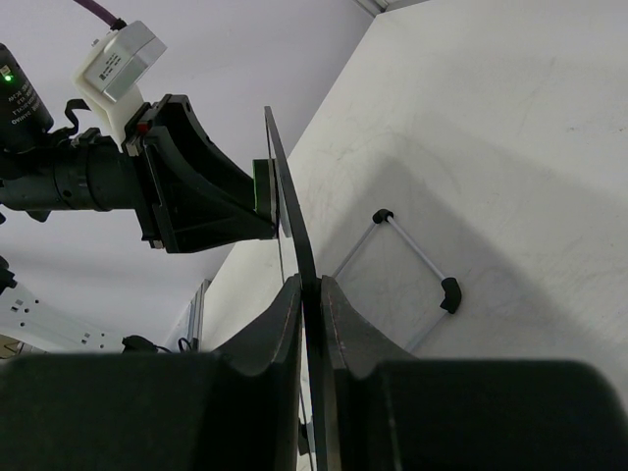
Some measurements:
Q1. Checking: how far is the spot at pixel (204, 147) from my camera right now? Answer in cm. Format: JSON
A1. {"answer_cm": 31.6}

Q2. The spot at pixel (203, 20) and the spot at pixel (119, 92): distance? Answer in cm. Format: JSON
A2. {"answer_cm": 58.7}

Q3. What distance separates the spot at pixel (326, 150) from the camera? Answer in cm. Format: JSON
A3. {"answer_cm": 63.1}

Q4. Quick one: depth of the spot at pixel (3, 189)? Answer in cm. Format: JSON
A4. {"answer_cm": 27.9}

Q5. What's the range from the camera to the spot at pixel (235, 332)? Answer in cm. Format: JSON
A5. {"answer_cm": 61.1}

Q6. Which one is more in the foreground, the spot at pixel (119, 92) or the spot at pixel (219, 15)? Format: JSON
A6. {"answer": "spot at pixel (119, 92)"}

